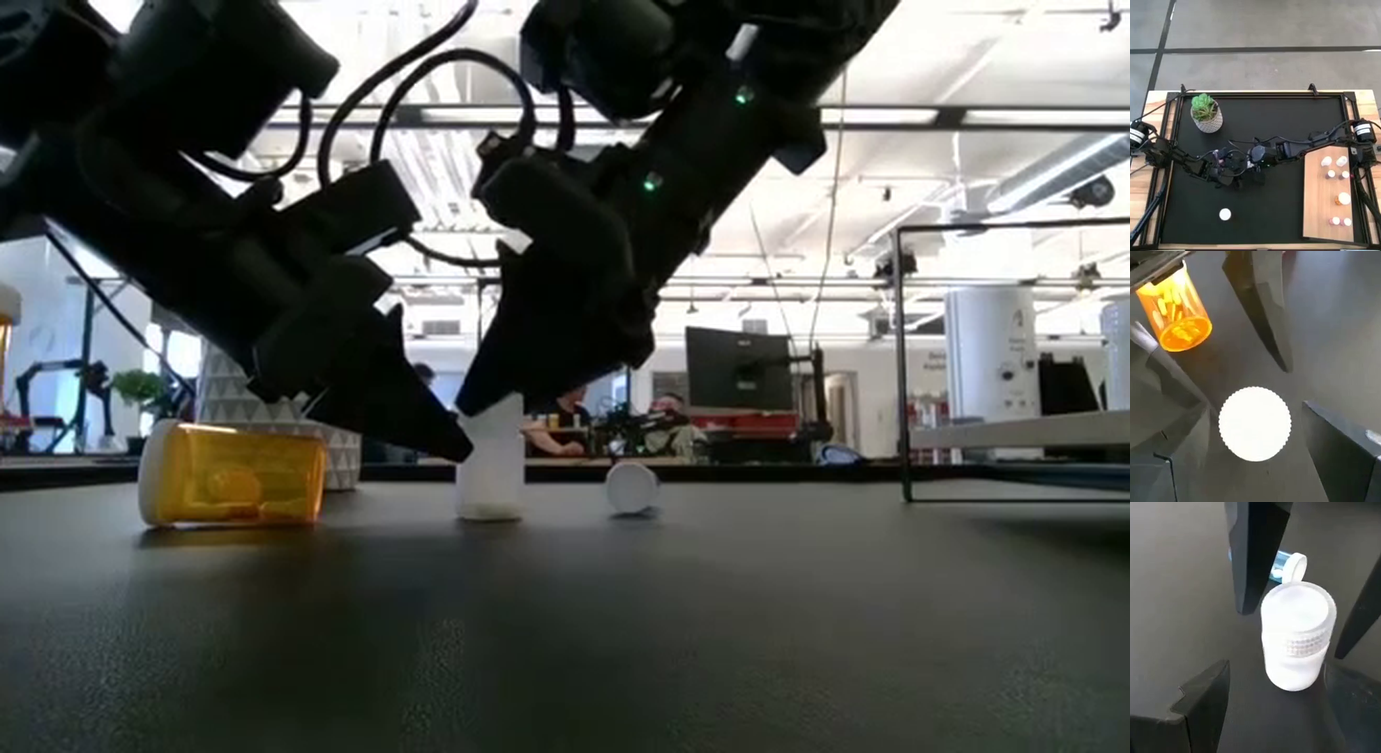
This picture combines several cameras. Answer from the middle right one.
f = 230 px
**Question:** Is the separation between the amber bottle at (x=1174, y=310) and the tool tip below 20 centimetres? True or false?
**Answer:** True.

